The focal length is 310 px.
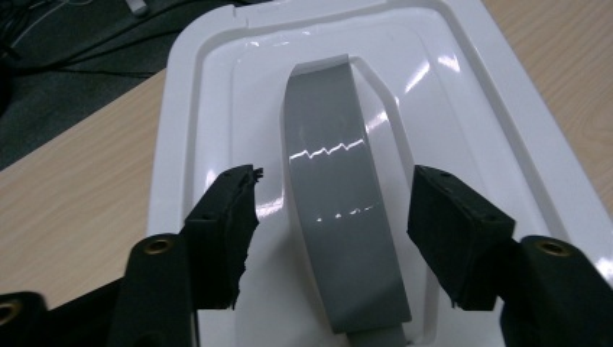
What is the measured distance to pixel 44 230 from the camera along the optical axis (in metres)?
0.286

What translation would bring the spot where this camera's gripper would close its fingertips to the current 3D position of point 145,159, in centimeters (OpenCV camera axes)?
(-16.7, -2.0, 19.4)

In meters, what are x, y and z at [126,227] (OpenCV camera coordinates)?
(-0.159, 0.049, 0.277)

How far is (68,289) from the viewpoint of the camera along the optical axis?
10.17 inches

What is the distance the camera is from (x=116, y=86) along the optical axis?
125.5 centimetres

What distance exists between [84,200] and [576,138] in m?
0.447

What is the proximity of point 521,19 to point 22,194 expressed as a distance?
1.794 feet

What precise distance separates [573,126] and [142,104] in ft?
1.375

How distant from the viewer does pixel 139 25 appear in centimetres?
140.6

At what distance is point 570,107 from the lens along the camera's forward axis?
0.280 m

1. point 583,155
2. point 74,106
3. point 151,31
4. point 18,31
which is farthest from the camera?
point 18,31

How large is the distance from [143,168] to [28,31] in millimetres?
1783

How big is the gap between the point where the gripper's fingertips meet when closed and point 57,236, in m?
0.294

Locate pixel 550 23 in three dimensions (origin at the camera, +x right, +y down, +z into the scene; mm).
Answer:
(259, -157, 328)

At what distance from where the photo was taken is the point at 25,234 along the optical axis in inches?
11.27

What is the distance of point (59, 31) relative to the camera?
145.4 centimetres

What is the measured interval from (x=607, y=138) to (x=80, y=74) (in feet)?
5.391

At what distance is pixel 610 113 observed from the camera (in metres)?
0.274

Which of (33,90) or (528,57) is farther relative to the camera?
(33,90)

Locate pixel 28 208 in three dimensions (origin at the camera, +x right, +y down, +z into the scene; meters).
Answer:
(-0.266, 0.035, 0.299)

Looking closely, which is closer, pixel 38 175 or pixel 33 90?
pixel 38 175

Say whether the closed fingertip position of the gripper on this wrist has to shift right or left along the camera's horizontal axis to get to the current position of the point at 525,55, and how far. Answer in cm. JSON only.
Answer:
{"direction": "right", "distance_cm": 21.2}

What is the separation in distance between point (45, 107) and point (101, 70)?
261 millimetres

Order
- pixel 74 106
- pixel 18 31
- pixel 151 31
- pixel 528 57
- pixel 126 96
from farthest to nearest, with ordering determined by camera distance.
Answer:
pixel 18 31
pixel 151 31
pixel 74 106
pixel 126 96
pixel 528 57

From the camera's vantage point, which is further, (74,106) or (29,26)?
(29,26)

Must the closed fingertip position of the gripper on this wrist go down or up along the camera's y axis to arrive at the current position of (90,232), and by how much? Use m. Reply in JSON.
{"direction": "down", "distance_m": 0.047}

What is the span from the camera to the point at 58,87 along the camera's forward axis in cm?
129.0
